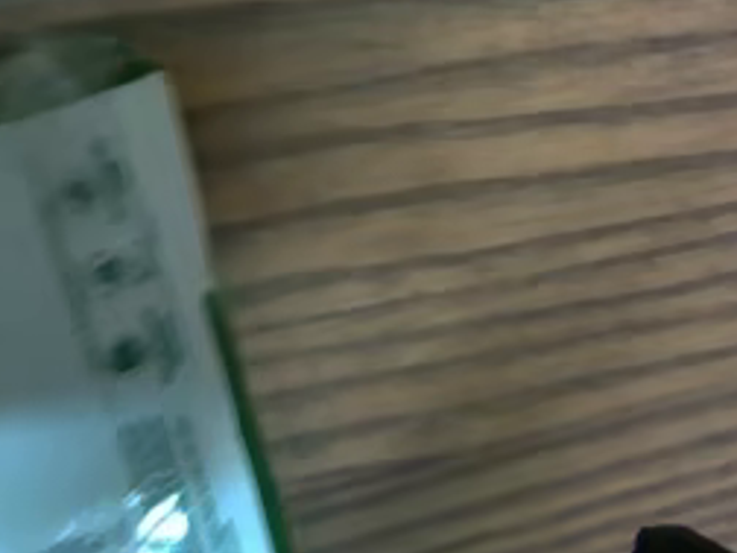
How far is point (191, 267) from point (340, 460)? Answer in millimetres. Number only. 57
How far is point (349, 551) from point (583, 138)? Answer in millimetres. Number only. 68
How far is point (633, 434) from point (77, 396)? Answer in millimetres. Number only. 98
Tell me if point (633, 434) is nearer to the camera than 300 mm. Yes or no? yes
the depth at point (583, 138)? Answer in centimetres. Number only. 14
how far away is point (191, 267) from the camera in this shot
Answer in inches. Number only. 4
